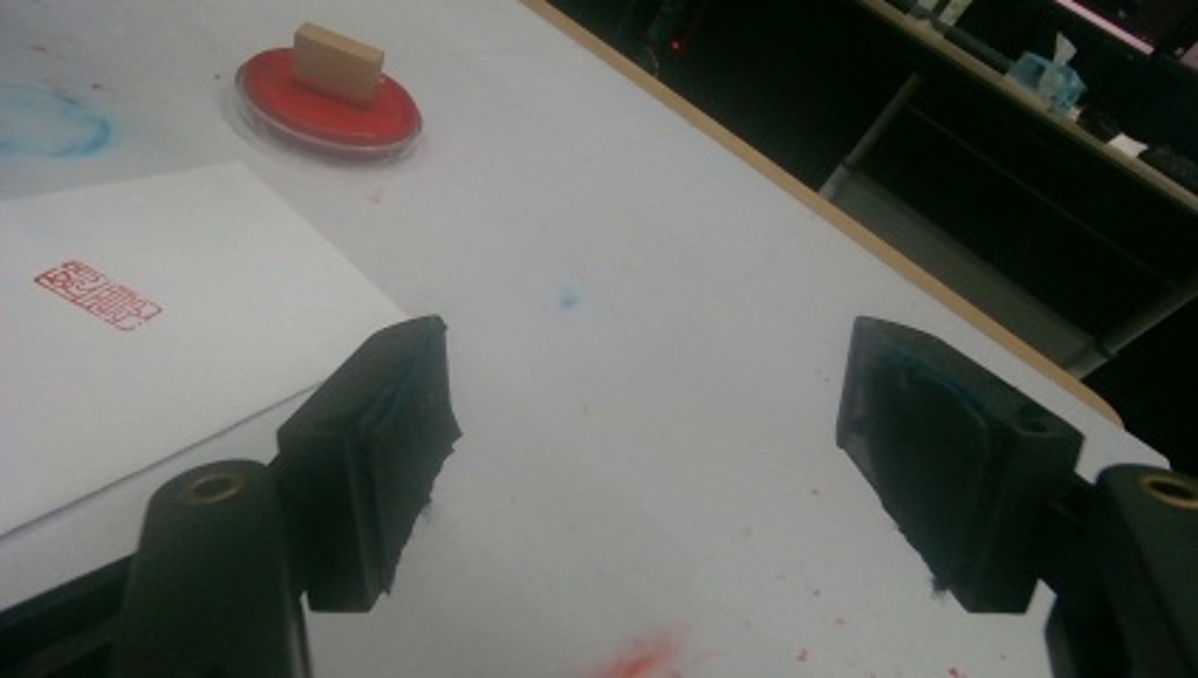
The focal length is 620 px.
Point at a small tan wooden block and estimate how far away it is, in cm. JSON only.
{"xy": [334, 63], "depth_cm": 26.9}
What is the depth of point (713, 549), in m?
0.21
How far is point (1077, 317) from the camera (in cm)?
137.7
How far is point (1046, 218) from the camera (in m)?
1.32
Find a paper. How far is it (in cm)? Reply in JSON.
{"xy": [187, 306], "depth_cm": 19.1}
